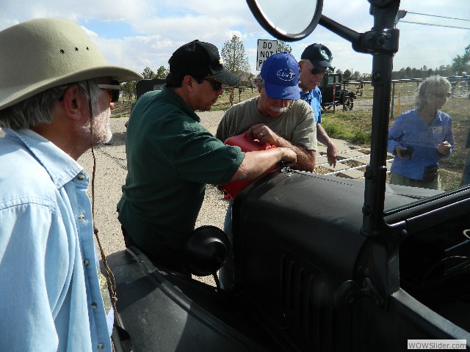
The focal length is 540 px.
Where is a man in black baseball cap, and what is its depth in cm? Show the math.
Pixel: (179, 157)
Endpoints: (153, 260), (210, 45)
Apparent span = √((210 - 153)² + (260 - 45)²) = 222 px
Physical span ≈ 78.8 cm
Distance from the camera = focal length × physical span / apparent span = 540 × 78.8 / 222 = 191.7 cm
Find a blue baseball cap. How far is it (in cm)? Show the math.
Pixel: (281, 76)
Endpoints: (276, 53), (286, 99)
Apparent span = √((286 - 276)² + (99 - 53)²) = 47 px
Physical span ≈ 19.4 cm
Distance from the camera = focal length × physical span / apparent span = 540 × 19.4 / 47 = 222.9 cm
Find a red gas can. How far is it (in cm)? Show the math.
Pixel: (244, 147)
Endpoints: (233, 197), (252, 139)
Apparent span = √((252 - 233)² + (197 - 139)²) = 61 px
Physical span ≈ 21.7 cm
Distance from the camera = focal length × physical span / apparent span = 540 × 21.7 / 61 = 192.1 cm
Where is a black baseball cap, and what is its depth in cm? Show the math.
Pixel: (201, 62)
Endpoints: (173, 53), (239, 78)
Apparent span = √((239 - 173)² + (78 - 53)²) = 71 px
Physical span ≈ 25.6 cm
Distance from the camera = focal length × physical span / apparent span = 540 × 25.6 / 71 = 194.7 cm
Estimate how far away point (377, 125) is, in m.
1.27
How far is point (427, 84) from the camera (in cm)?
145.2
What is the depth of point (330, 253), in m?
1.44
